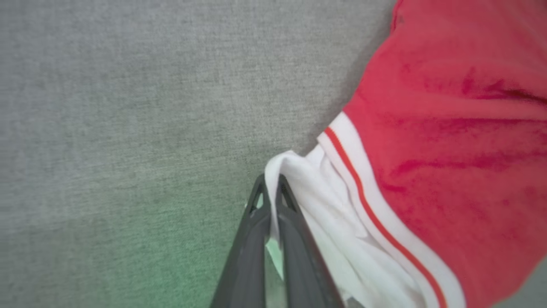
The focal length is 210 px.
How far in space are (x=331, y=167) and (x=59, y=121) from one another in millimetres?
134

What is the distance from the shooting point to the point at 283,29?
0.405 ft

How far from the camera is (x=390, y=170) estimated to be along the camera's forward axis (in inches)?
4.23

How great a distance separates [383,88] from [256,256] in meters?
0.104

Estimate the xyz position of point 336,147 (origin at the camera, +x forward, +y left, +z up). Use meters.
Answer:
(0.107, -0.033, 0.000)

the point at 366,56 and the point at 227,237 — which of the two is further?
the point at 366,56

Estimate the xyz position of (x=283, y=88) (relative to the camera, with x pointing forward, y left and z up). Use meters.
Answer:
(0.116, -0.006, 0.032)

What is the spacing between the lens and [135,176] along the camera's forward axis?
0.098m

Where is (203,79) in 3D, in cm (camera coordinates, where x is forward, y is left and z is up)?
(10.9, 3.6, 3.5)

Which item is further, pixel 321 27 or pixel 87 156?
pixel 321 27

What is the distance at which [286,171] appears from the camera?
0.330 feet

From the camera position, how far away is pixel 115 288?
94mm

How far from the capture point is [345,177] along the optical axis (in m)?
0.105

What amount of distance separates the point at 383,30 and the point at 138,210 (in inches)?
6.97

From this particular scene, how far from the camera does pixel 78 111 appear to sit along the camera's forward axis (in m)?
0.097

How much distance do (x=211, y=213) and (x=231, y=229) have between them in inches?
0.51

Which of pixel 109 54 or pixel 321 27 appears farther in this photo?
pixel 321 27

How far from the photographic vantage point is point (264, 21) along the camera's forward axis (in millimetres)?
122

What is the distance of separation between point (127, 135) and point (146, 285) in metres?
0.072

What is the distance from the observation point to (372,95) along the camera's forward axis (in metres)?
0.112

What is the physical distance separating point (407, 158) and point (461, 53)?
0.072 meters
